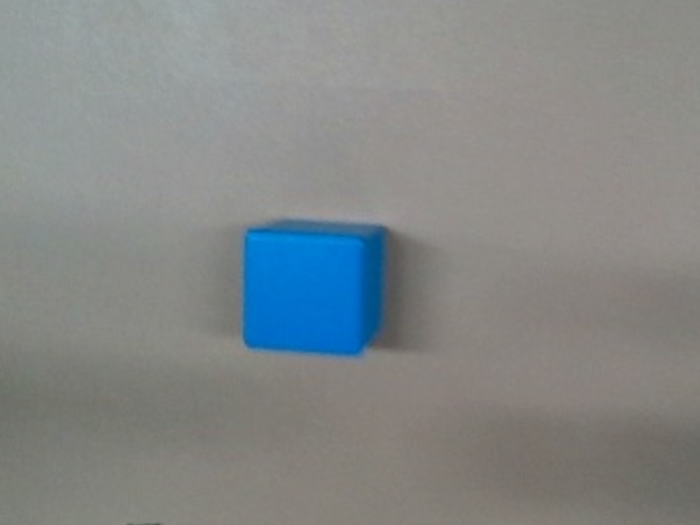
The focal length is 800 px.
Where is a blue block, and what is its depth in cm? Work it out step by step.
Location: (316, 276)
Edge pixels: (243, 284), (381, 290)
Apparent span = √((381 - 243)² + (290 - 284)²) = 138 px
Physical span ≈ 5.8 cm
Distance = focal length · physical span / apparent span = 800 · 5.8 / 138 = 33.6 cm
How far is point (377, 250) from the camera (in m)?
0.352
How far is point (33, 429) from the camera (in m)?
0.395
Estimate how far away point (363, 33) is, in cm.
35.3
